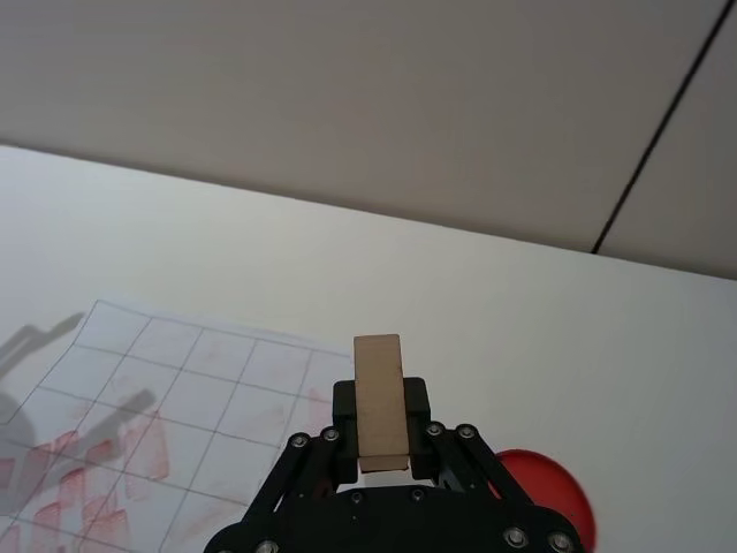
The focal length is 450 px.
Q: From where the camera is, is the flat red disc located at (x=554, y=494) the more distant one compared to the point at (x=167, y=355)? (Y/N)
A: N
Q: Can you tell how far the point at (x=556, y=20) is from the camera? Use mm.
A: Maybe 286 mm.
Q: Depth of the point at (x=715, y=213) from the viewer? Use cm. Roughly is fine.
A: 34 cm.
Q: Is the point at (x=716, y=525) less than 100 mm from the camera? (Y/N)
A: N
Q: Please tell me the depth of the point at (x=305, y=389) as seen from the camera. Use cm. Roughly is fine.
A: 30 cm from the camera.
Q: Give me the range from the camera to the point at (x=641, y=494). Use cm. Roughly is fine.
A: I'd estimate 27 cm.
